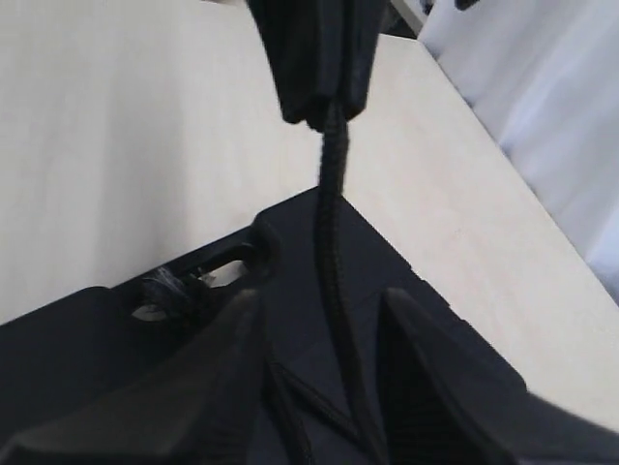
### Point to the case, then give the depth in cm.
(291, 233), 34.7 centimeters

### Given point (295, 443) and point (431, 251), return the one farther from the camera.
point (431, 251)

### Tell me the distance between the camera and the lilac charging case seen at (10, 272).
lilac charging case not found

